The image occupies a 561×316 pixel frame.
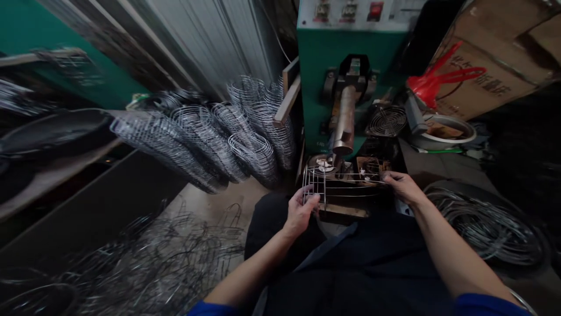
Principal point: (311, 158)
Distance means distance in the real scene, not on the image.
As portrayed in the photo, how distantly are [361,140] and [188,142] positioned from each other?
34.17 inches

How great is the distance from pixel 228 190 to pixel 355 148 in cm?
100.7

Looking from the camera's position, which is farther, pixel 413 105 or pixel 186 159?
pixel 186 159

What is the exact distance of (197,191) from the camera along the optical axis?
3.322 feet

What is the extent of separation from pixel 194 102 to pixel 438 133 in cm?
180.8

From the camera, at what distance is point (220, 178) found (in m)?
0.995

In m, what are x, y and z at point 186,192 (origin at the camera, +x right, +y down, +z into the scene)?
(-0.923, 0.337, 1.015)

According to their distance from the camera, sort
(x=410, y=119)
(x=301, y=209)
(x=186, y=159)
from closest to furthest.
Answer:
(x=301, y=209) → (x=410, y=119) → (x=186, y=159)

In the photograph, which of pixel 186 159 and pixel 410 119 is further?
pixel 186 159

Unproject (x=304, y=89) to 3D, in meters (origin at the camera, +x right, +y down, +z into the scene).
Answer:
(-0.024, -0.336, 0.513)

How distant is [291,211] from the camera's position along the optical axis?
1.056ft

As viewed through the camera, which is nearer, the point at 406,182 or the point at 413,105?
the point at 406,182

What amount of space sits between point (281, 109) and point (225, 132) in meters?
0.417

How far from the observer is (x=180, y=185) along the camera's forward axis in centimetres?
93.1

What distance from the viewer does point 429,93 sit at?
1.598 feet

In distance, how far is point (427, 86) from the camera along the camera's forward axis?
0.481 m

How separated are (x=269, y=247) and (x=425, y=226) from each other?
1.142 ft

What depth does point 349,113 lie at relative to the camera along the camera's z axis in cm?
33.3

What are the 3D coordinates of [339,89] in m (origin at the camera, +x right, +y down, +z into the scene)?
(0.088, -0.280, 0.427)

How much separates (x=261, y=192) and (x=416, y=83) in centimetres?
116.1

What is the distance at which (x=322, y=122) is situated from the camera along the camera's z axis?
27.31 inches

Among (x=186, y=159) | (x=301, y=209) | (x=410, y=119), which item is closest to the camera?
(x=301, y=209)

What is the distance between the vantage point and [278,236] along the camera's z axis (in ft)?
0.976
